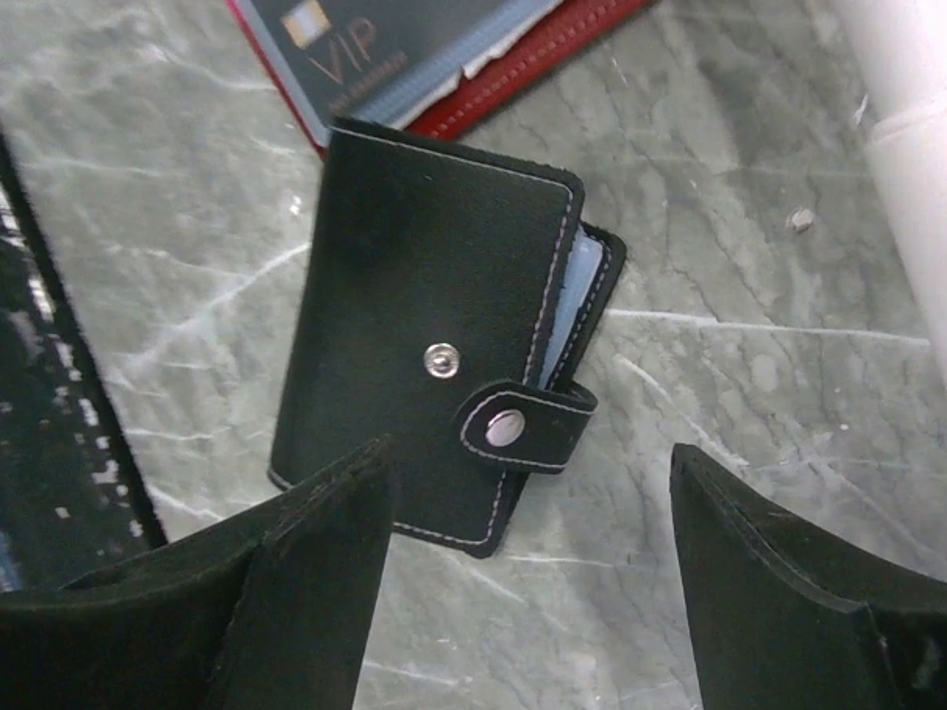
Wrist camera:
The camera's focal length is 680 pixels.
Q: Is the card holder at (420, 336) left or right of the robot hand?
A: left
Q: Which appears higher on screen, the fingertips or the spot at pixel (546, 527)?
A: the fingertips
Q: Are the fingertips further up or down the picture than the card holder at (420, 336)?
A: down
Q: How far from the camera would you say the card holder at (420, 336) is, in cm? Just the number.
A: 17.3
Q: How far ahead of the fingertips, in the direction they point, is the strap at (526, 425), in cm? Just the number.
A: 1.2
